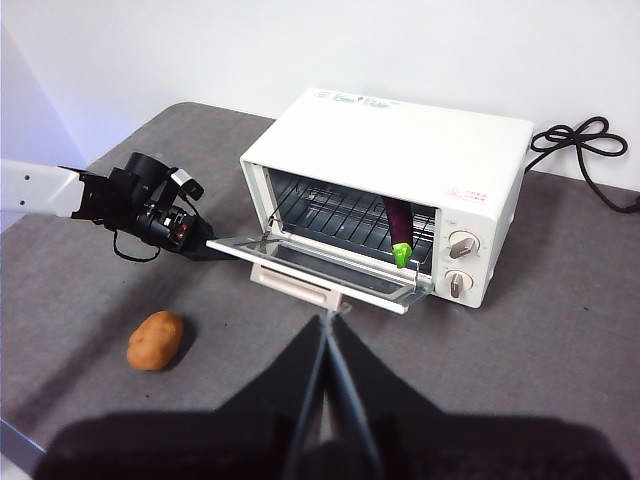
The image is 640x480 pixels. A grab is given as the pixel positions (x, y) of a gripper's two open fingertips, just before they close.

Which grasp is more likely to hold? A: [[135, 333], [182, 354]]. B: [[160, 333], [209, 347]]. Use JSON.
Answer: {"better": "A", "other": "finger_hits_object"}

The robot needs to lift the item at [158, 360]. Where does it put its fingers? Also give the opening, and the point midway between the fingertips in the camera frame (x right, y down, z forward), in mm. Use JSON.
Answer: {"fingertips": [[126, 348], [174, 363]], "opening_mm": 83, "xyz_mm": [-250, 165, 636]}

